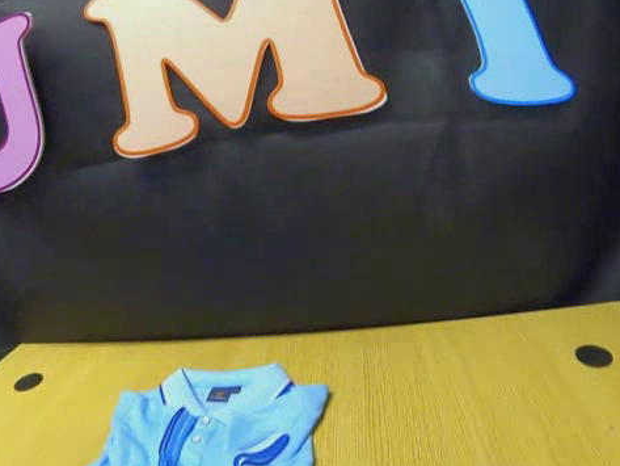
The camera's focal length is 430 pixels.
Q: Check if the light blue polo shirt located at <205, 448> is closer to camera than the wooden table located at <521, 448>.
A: Nope.
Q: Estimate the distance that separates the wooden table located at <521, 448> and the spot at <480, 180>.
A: 374 mm.
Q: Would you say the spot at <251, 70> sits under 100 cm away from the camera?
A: Yep.
